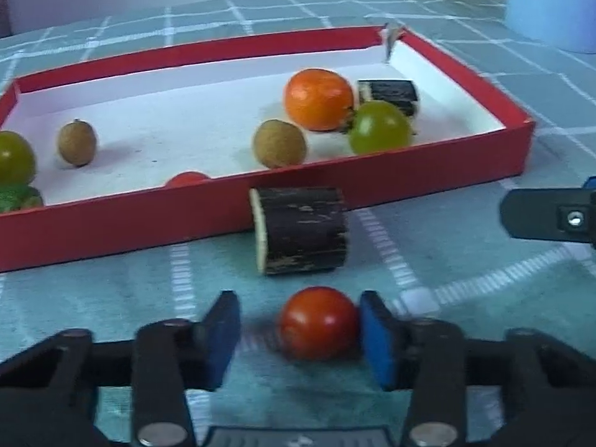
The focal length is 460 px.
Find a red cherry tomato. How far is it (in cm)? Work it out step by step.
Pixel: (320, 322)
Endpoints: (318, 286), (318, 359)
Span in pixels = 359 - 286 = 73 px
Physical span: about 2.4 cm
Distance from the camera = focal length * physical span / span in pixels = 460 * 2.4 / 73 = 15.1 cm
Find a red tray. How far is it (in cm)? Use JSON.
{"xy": [168, 111], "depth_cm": 31.4}
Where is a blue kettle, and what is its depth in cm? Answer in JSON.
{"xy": [559, 2], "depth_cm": 48.2}
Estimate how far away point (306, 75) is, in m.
0.287
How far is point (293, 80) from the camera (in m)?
0.288
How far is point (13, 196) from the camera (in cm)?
18.1
